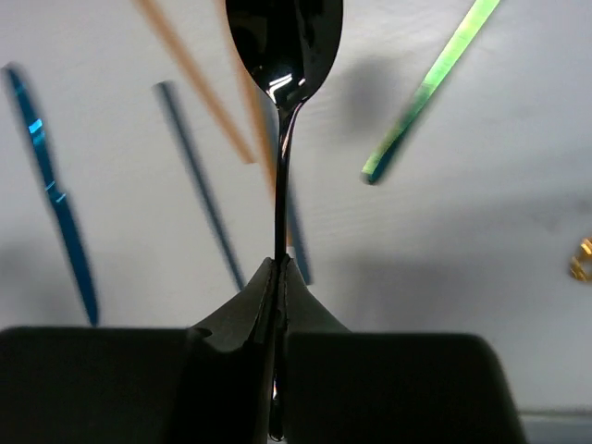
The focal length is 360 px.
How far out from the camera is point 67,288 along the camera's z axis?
1.012 feet

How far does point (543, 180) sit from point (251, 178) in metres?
0.158

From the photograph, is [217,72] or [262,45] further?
[217,72]

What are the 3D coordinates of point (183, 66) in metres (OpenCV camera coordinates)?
(-0.071, -0.102, 0.226)

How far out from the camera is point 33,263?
0.317 meters

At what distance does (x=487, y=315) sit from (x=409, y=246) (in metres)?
0.056

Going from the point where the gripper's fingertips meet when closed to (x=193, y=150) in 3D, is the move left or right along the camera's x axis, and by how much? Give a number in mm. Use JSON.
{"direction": "left", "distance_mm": 61}

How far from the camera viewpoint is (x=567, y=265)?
0.178 m

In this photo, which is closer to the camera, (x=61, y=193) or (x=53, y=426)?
(x=53, y=426)

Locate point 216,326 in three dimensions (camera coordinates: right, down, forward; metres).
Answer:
(-0.017, 0.022, 0.079)

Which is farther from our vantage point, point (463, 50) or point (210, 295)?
point (210, 295)

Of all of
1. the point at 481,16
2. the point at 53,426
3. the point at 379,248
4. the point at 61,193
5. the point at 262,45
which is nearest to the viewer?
the point at 53,426

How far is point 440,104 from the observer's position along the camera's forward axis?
0.182 m

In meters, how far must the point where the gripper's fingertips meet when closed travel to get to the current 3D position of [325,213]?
0.074

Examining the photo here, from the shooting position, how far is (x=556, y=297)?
183mm

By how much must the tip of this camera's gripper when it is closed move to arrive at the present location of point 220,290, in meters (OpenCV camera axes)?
(-0.047, 0.028, 0.104)

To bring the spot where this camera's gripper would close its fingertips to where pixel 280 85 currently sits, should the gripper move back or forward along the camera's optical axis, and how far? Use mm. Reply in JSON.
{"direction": "back", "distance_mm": 28}

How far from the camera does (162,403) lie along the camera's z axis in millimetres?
30

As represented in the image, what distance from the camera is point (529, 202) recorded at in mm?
178

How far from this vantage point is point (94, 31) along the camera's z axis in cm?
24.3

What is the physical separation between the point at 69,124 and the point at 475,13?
27.4cm

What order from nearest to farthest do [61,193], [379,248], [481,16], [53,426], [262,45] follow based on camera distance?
1. [53,426]
2. [262,45]
3. [481,16]
4. [379,248]
5. [61,193]

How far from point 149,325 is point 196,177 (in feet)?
0.423

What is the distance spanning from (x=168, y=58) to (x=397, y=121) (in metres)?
0.149

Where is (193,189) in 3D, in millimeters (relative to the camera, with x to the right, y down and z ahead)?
(-69, -26, 243)

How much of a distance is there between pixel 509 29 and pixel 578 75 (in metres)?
0.037

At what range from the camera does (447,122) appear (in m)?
0.183
